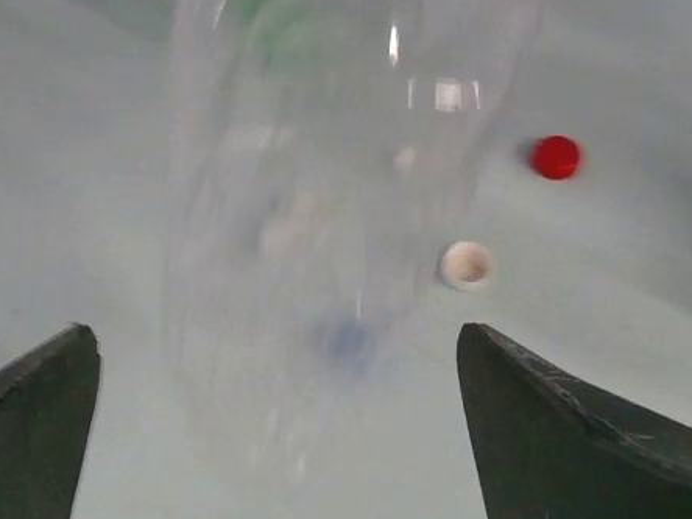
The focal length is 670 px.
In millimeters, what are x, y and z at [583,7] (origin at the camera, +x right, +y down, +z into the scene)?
(195, -209, 573)

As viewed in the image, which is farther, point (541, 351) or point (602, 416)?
point (541, 351)

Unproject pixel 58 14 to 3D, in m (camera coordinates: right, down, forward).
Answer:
(-0.256, -0.218, 0.572)

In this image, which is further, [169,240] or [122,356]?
[169,240]

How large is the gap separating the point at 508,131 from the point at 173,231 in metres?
0.247

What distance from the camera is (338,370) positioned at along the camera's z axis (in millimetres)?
384

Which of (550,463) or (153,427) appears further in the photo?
(153,427)

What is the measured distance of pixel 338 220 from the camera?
1.455ft

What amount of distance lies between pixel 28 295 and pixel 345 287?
0.200 m

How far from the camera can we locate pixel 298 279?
41.7 cm

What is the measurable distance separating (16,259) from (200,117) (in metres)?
0.168

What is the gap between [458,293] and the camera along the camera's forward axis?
1.360 ft

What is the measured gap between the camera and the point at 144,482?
1.131 feet

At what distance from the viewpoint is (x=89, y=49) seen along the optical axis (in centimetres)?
54.3

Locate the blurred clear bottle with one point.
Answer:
(354, 165)

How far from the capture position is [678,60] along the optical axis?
536 mm

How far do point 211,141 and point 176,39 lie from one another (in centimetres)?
12.6

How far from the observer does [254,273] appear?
41.9 centimetres
